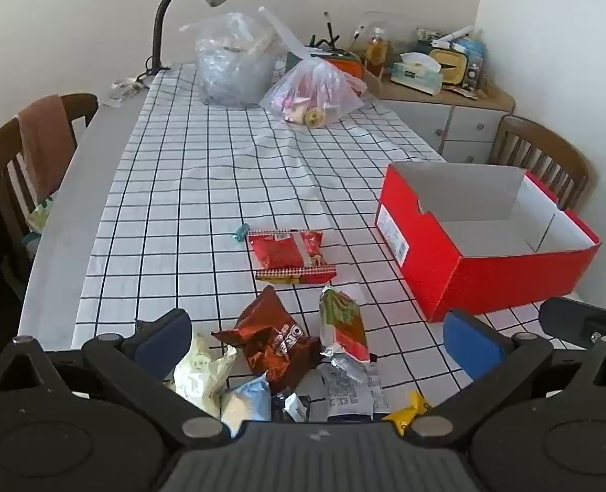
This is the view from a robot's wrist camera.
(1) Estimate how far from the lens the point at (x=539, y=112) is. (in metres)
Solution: The camera is 1.164 metres from the point at (x=539, y=112).
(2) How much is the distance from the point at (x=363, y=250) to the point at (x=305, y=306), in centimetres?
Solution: It's about 14.1 centimetres.
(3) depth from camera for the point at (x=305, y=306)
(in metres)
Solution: Maybe 0.461 metres.
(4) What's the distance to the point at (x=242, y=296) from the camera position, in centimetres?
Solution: 45.9 centimetres from the camera.
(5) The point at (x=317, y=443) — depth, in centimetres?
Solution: It's roughly 5.7 centimetres from the lens.
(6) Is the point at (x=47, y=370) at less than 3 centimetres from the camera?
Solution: nope
